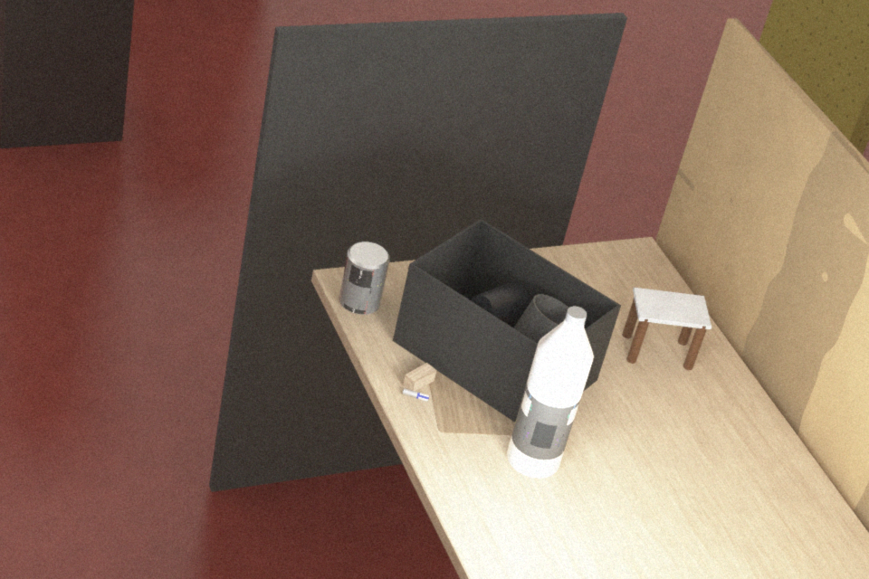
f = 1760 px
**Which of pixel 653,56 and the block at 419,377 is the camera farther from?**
Pixel 653,56 is farther.

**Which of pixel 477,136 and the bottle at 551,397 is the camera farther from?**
Pixel 477,136 is farther.

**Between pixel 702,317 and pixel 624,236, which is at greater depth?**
Pixel 624,236 is deeper.

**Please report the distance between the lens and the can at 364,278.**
Roughly 3.02 metres.

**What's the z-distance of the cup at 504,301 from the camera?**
2.95 metres, roughly.

